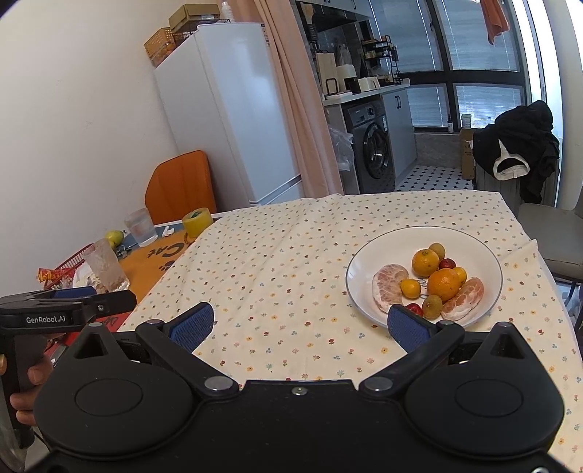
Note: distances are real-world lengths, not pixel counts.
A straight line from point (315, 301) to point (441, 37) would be 280.0 cm long.
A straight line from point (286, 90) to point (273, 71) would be 11.6 cm long.
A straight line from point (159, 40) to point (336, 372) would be 155.1 cm long.
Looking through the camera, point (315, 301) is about 37.6 cm away.
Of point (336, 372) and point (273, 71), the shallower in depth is point (336, 372).
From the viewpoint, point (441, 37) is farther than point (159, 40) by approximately 81.4 cm.
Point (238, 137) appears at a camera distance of 106.9 cm.
